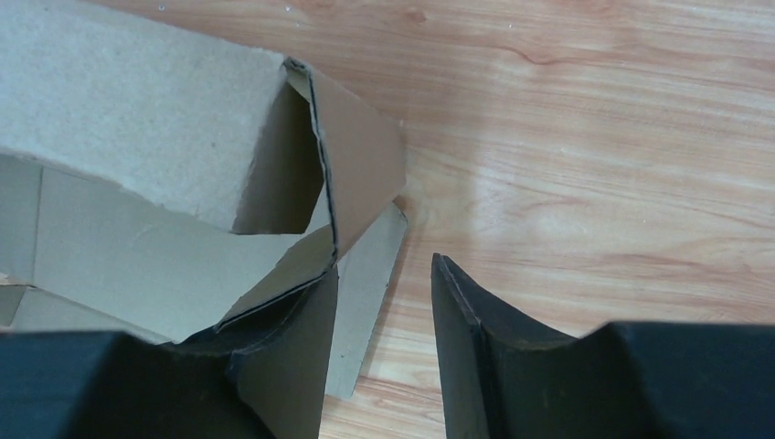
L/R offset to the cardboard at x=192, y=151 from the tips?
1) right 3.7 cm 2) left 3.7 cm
2)
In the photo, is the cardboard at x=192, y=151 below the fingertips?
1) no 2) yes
1)
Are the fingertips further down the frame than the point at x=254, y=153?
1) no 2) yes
2)
